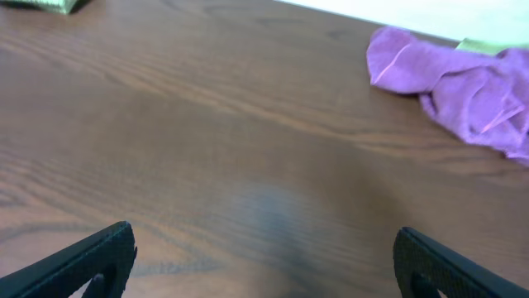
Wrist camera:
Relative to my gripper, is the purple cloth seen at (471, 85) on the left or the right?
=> right
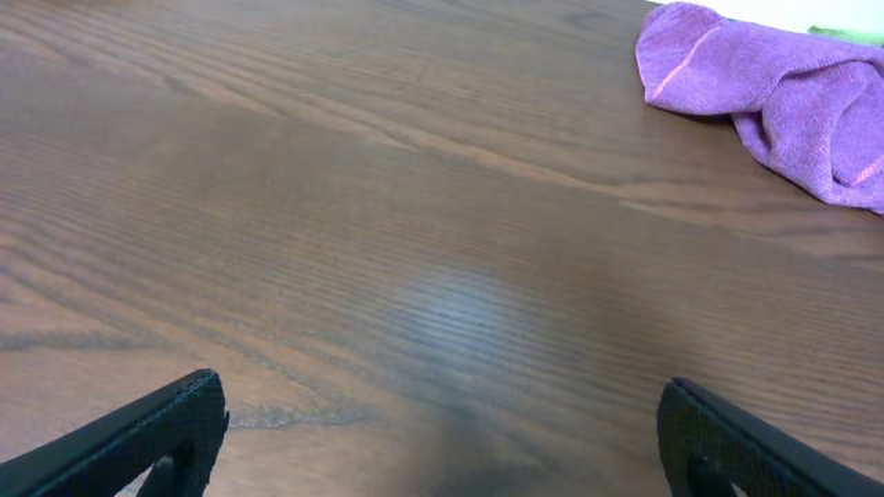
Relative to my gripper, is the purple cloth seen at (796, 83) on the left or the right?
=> right
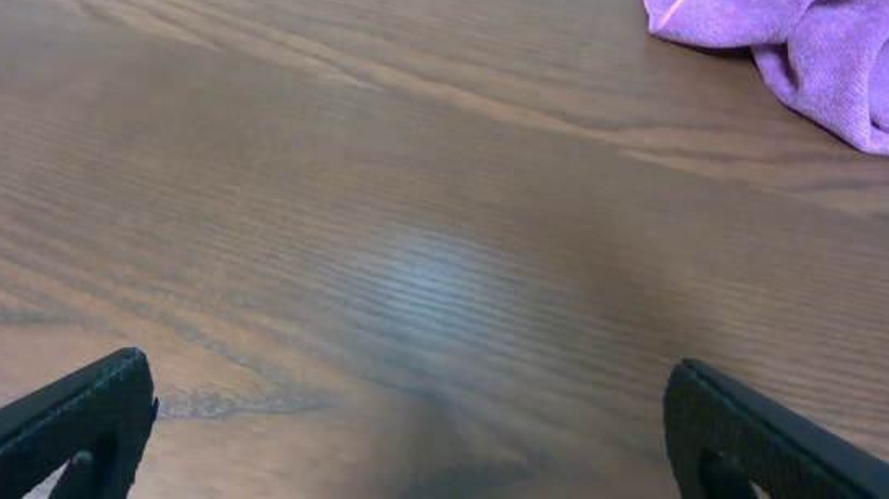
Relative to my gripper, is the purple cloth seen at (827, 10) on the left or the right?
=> right
